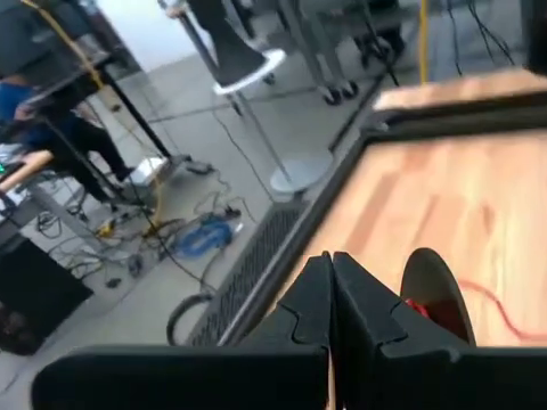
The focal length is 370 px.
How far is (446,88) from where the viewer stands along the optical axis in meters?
0.626

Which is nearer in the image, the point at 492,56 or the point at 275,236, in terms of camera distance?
the point at 275,236

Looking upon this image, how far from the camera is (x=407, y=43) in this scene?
280.8 centimetres

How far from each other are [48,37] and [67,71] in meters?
0.192

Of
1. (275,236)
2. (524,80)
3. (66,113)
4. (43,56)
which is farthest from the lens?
(66,113)

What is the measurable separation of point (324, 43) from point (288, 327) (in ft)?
8.496

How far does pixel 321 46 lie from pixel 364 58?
2.179 feet

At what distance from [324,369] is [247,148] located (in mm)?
2778

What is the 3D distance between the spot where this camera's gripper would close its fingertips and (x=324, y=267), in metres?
0.016

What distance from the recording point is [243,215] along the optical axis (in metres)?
2.085

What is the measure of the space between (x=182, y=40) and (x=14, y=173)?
3.741m

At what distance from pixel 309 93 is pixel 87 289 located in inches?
83.29

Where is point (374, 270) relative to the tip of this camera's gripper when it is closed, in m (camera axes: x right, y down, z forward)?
(0.099, 0.055, 0.309)

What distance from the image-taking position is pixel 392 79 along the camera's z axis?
248.9cm

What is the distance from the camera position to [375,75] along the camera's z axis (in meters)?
2.655

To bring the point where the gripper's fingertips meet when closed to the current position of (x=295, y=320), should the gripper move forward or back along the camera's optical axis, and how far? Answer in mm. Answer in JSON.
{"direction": "back", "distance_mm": 43}

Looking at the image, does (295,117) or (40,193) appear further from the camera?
(295,117)

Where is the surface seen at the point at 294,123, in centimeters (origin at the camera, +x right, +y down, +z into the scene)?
(15.7, -59.2, 268.5)

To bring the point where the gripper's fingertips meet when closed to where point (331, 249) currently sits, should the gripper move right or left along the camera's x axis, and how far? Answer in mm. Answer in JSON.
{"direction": "right", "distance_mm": 58}

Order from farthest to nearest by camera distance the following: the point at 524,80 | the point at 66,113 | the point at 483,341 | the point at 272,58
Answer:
1. the point at 66,113
2. the point at 272,58
3. the point at 524,80
4. the point at 483,341

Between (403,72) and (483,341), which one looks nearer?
(483,341)

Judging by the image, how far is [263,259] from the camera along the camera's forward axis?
0.795 m

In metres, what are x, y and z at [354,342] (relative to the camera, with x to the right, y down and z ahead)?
(0.017, 0.028, 0.074)

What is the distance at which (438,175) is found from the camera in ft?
1.585

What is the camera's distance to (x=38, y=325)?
2098mm

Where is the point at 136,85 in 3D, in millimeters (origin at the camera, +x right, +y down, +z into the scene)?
(-1852, -1614, 5122)

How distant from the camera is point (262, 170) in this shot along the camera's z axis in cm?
238.8
